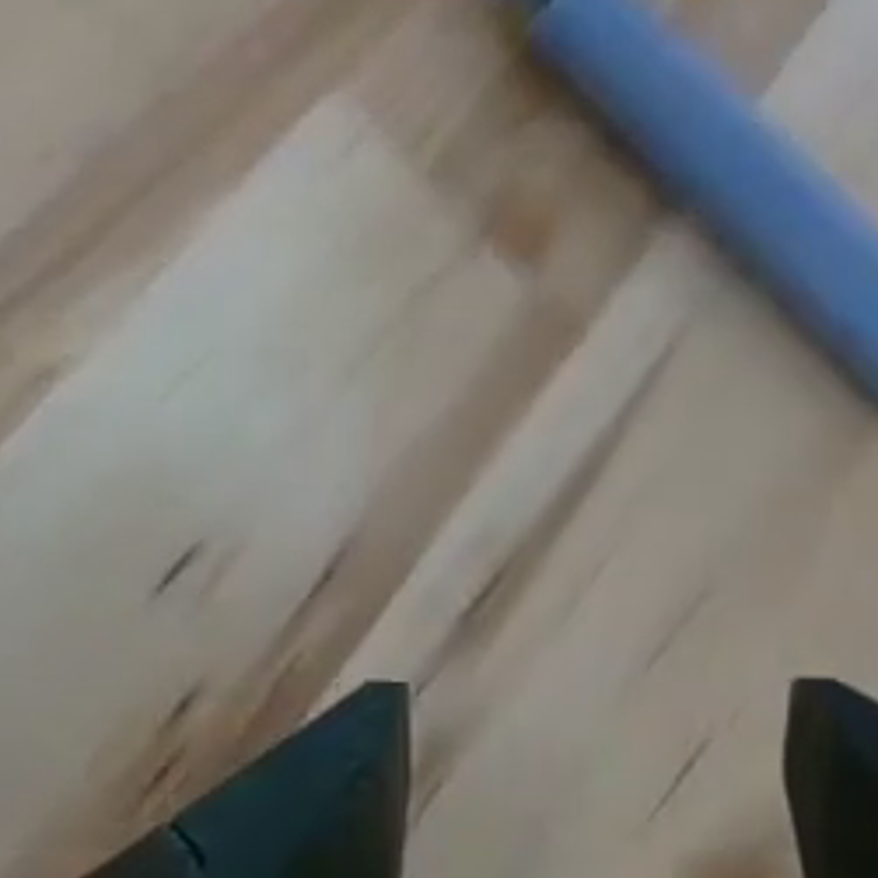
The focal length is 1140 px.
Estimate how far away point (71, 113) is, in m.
0.123
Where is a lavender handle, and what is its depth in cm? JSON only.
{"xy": [872, 306], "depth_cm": 16.0}
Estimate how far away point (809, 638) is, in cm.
15.8
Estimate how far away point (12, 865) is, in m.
0.115
